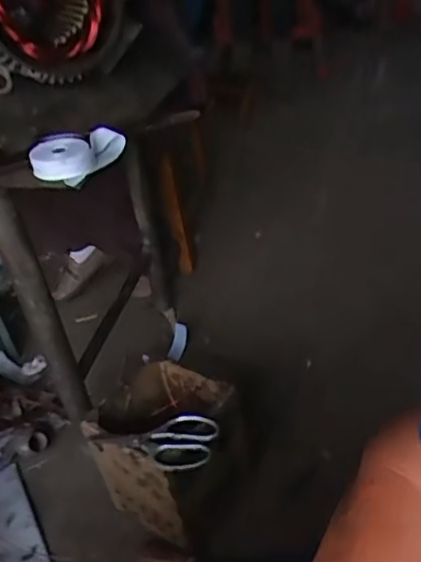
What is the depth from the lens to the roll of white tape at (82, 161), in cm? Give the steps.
Edges: (29, 162), (126, 144)
Physical size parallel to the image plane ≈ 13.4 cm
Apparent size = √((126 − 29)² + (162 − 144)²) = 99 px
Focal length ≈ 560 px
Distance from the camera = focal length × physical size ÷ apparent size = 560 × 13.4 ÷ 99 = 75.8 cm
